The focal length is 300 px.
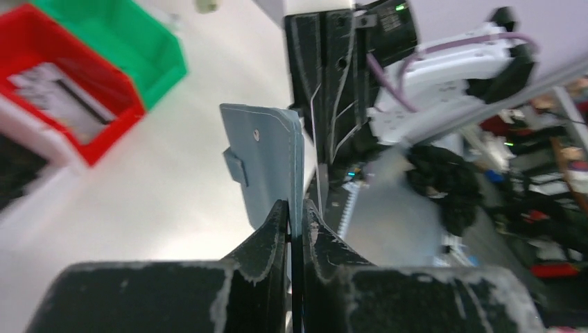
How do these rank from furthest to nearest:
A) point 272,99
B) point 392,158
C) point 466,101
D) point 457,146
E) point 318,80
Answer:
point 457,146
point 392,158
point 272,99
point 466,101
point 318,80

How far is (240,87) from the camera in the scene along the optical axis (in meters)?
0.640

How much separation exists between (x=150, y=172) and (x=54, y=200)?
0.422 feet

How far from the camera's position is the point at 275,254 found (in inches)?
3.22

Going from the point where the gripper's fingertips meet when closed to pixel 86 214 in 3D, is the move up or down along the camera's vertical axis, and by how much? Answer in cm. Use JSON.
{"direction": "down", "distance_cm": 4.4}

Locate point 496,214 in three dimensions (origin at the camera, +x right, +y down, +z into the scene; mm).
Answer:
(2248, 531, 3388)

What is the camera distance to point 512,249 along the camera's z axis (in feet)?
11.140

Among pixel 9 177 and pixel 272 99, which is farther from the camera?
pixel 272 99

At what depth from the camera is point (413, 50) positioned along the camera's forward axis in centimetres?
33.6

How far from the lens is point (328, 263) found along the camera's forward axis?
7.4cm

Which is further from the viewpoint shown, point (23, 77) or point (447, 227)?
point (447, 227)

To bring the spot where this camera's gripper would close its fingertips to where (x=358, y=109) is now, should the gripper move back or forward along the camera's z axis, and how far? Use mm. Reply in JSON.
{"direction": "forward", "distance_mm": 130}

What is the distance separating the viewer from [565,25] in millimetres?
655

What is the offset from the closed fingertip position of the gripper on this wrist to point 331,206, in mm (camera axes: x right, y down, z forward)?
(76, 69, 527)

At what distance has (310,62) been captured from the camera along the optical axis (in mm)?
247

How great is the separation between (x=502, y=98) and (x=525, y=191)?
168.65 inches

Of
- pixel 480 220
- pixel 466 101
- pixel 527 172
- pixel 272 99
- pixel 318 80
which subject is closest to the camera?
pixel 318 80

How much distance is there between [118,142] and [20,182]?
0.124 meters

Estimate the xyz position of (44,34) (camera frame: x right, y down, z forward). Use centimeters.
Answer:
(-33.4, -17.5, 39.1)

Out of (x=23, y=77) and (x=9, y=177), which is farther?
(x=23, y=77)

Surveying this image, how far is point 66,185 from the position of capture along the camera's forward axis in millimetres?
366

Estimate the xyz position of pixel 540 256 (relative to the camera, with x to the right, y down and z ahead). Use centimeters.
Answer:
(299.9, 110.3, 368.2)

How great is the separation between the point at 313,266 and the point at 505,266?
12.560ft

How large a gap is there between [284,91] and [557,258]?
4.281 meters

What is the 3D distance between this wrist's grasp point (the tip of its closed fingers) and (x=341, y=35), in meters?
0.159

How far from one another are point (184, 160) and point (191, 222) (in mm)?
105

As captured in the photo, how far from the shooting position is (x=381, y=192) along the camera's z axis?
0.814 meters
